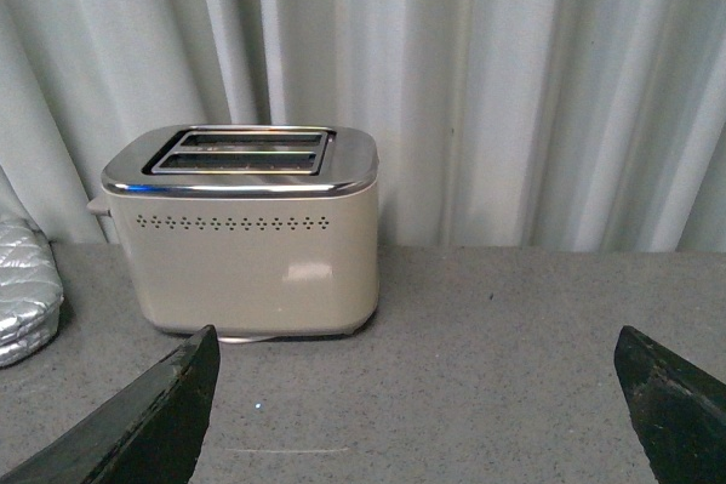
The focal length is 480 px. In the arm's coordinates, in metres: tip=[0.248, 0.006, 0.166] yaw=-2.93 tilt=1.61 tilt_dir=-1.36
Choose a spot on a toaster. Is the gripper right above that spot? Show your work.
Toaster: at (247, 223)
Where the gripper would land: below the image
Error right in the image ~ -0.116 m
Error up in the image ~ 0.296 m
Image right, in the arm's axes = (cos(yaw), sin(yaw)) = (cos(-2.93), sin(-2.93)) = (-0.978, -0.210)
Image up, in the arm's axes = (-sin(yaw), cos(yaw)) = (0.210, -0.978)
Move = error right * image right + error up * image up = -0.116 * (-0.978, -0.210) + 0.296 * (0.210, -0.978) = (0.176, -0.265) m
New position = tip + move = (0.248, 0.006) + (0.176, -0.265) = (0.424, -0.259) m
Distance to move = sqrt(0.176**2 + (-0.265)**2) = 0.318 m
Lined up (within 0.02 m)? 0.318 >= 0.02, so no
